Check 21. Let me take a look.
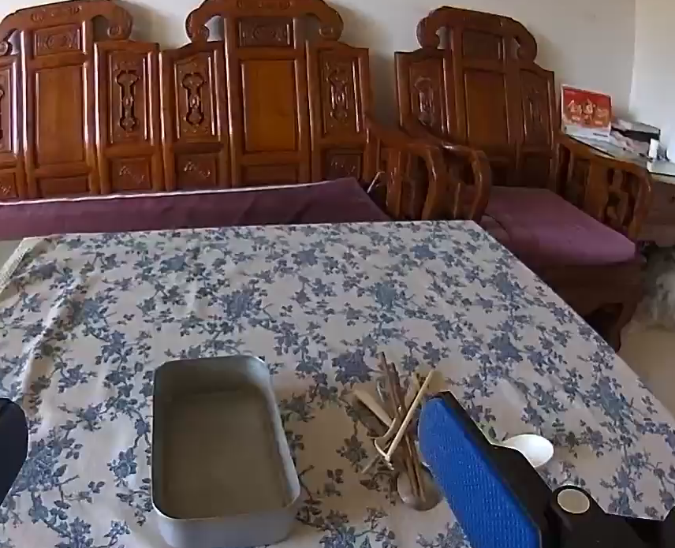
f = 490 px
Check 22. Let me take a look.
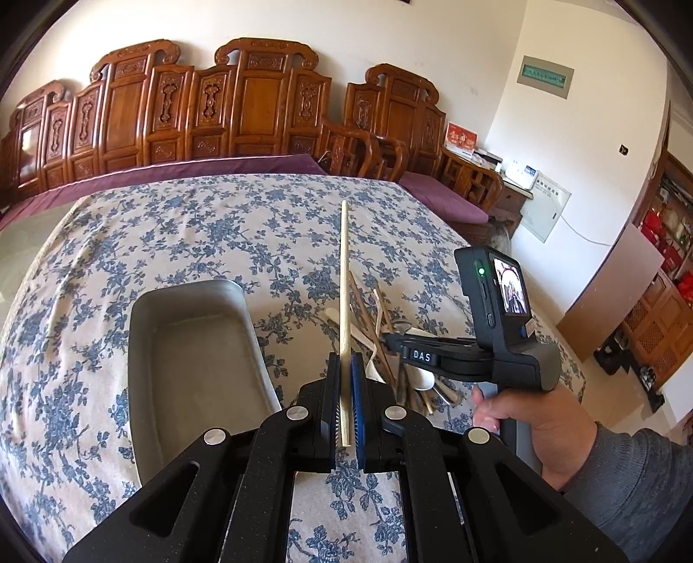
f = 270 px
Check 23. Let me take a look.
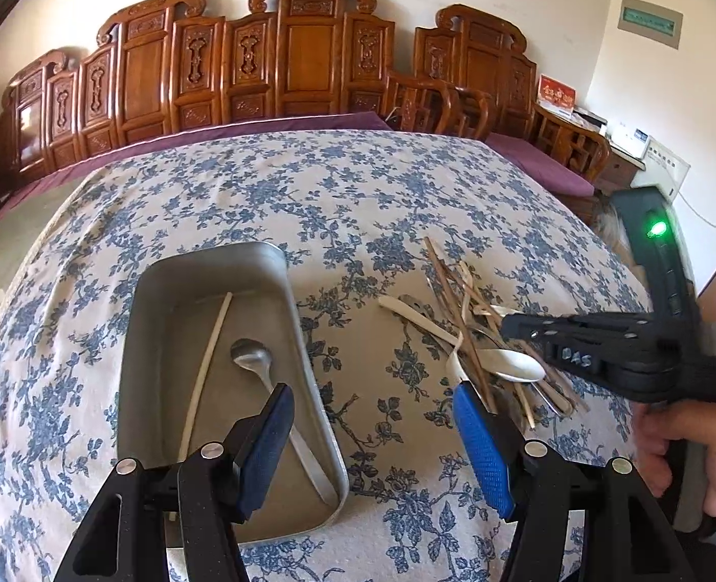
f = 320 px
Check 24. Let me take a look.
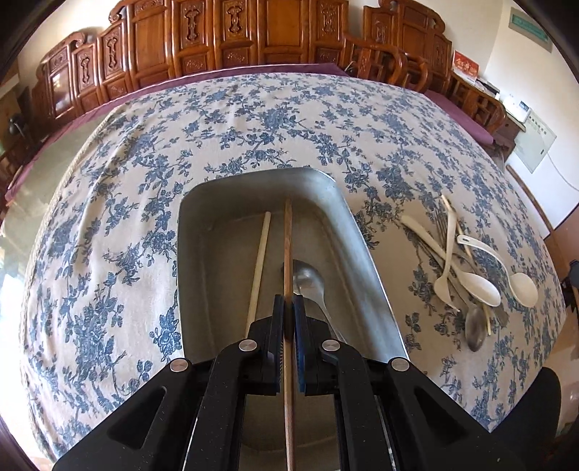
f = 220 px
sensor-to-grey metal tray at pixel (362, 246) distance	5.8 inches
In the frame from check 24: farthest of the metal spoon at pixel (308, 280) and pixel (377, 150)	pixel (377, 150)
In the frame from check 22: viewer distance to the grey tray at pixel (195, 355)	9.6 inches
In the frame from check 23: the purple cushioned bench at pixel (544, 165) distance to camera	39.7 inches
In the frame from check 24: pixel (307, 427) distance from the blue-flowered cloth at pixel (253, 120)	15.5 inches
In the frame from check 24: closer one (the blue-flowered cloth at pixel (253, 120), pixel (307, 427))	pixel (307, 427)
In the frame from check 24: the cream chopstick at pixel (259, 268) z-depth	7.2 inches
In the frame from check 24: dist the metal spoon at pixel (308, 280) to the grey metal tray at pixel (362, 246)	2.3 inches
